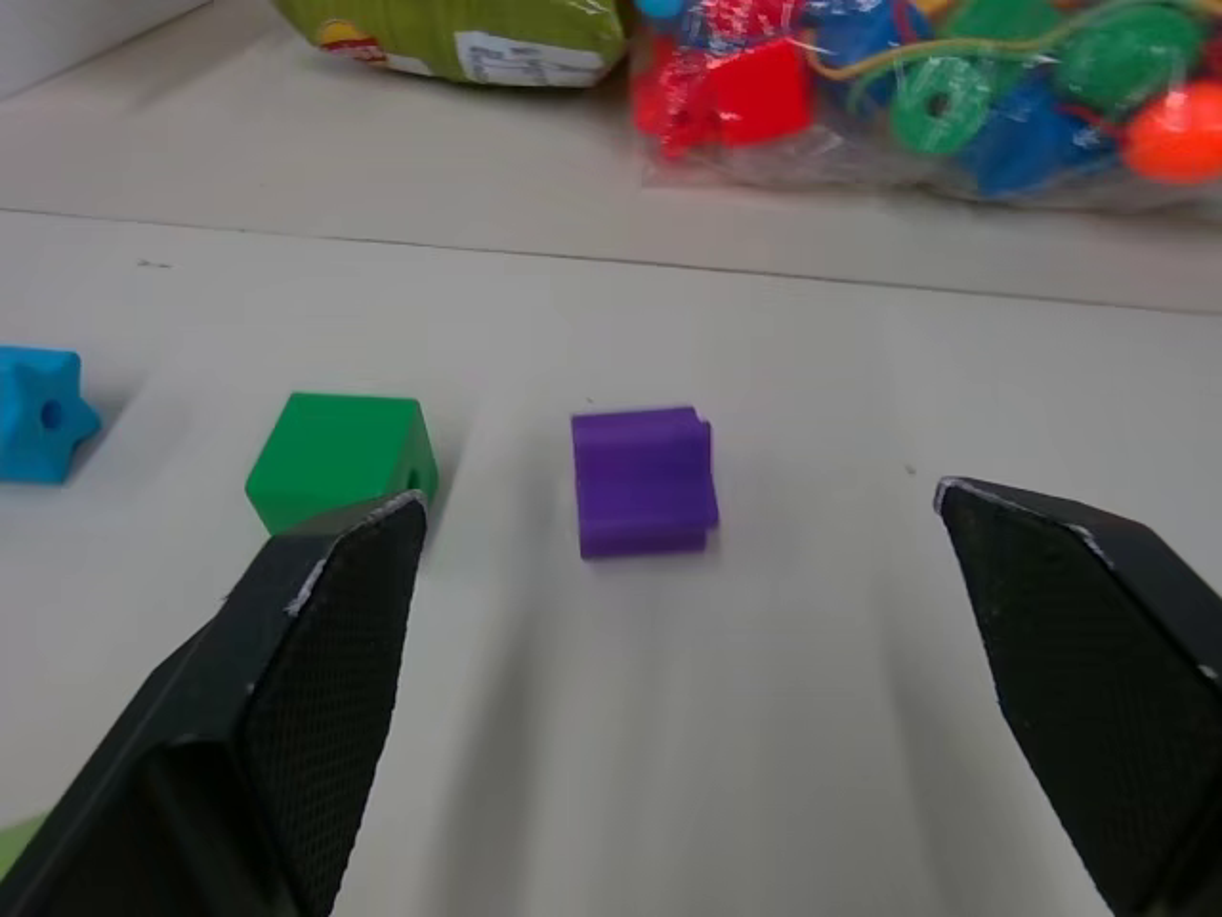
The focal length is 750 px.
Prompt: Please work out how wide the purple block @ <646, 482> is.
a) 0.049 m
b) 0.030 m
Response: b)

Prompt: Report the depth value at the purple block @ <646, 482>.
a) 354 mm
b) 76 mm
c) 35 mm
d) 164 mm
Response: d)

